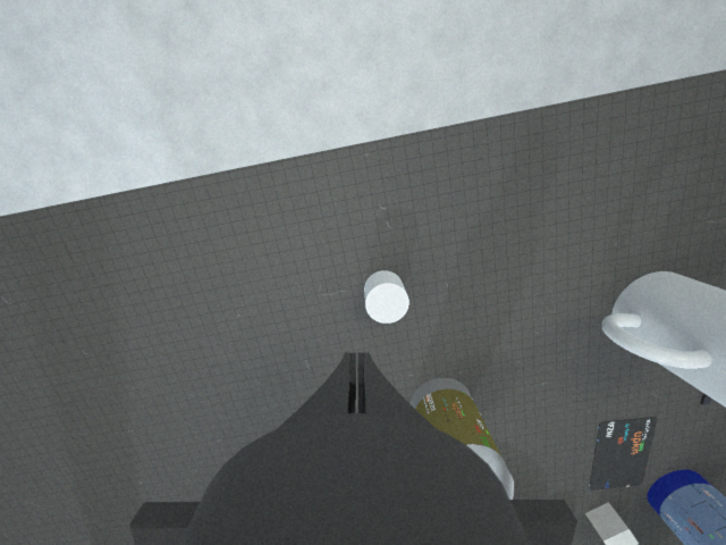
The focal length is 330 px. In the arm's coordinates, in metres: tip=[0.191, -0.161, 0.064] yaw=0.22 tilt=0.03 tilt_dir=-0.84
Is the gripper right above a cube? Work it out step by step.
Cube: pixel (610, 526)
Spot straight below the gripper: (354, 274)
Gap right in the picture ≈ 0.252 m
Gap up in the picture ≈ -0.256 m
Picture right, in the arm's axes = (cos(yaw), sin(yaw)) = (cos(0.22), sin(0.22)) = (0.976, 0.218)
Picture up, in the arm's axes = (-sin(yaw), cos(yaw)) = (-0.218, 0.976)
Move = gap right · picture right + gap up · picture up = 0.252 · (0.976, 0.218) + (-0.256) · (-0.218, 0.976) = (0.302, -0.195) m
Goal = tip + move = (0.191, -0.161) + (0.302, -0.195) = (0.493, -0.356) m
Distance to move = √(0.302² + (-0.195)²) = 0.359 m
Lined up (within 0.02 m)? 0.359 ≥ 0.02, so no
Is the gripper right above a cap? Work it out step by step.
Cap: pixel (386, 296)
Spot straight below the gripper: (354, 274)
Gap right in the picture ≈ 0.022 m
Gap up in the picture ≈ -0.007 m
Picture right, in the arm's axes = (cos(yaw), sin(yaw)) = (cos(0.22), sin(0.22)) = (0.976, 0.218)
Picture up, in the arm's axes = (-sin(yaw), cos(yaw)) = (-0.218, 0.976)
Move = gap right · picture right + gap up · picture up = 0.022 · (0.976, 0.218) + (-0.007) · (-0.218, 0.976) = (0.023, -0.002) m
Goal = tip + move = (0.191, -0.161) + (0.023, -0.002) = (0.214, -0.163) m
Distance to move = √(0.023² + (-0.002)²) = 0.023 m
Lined up (within 0.02 m)? 0.023 ≥ 0.02, so no
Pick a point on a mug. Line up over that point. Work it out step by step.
Mug: pixel (675, 325)
Spot straight below the gripper: (354, 274)
Gap right in the picture ≈ 0.213 m
Gap up in the picture ≈ -0.020 m
Picture right, in the arm's axes = (cos(yaw), sin(yaw)) = (cos(0.22), sin(0.22)) = (0.976, 0.218)
Picture up, in the arm's axes = (-sin(yaw), cos(yaw)) = (-0.218, 0.976)
Move = gap right · picture right + gap up · picture up = 0.213 · (0.976, 0.218) + (-0.020) · (-0.218, 0.976) = (0.212, 0.027) m
Goal = tip + move = (0.191, -0.161) + (0.212, 0.027) = (0.403, -0.134) m
Distance to move = √(0.212² + 0.027²) = 0.214 m
Already lined up (within 0.02 m)? 0.214 ≥ 0.02, so no
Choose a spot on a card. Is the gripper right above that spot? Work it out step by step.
Card: pixel (622, 453)
Spot straight below the gripper: (354, 274)
Gap right in the picture ≈ 0.258 m
Gap up in the picture ≈ -0.183 m
Picture right, in the arm's axes = (cos(yaw), sin(yaw)) = (cos(0.22), sin(0.22)) = (0.976, 0.218)
Picture up, in the arm's axes = (-sin(yaw), cos(yaw)) = (-0.218, 0.976)
Move = gap right · picture right + gap up · picture up = 0.258 · (0.976, 0.218) + (-0.183) · (-0.218, 0.976) = (0.292, -0.122) m
Goal = tip + move = (0.191, -0.161) + (0.292, -0.122) = (0.483, -0.283) m
Distance to move = √(0.292² + (-0.122)²) = 0.316 m
Lined up (within 0.02 m)? 0.316 ≥ 0.02, so no
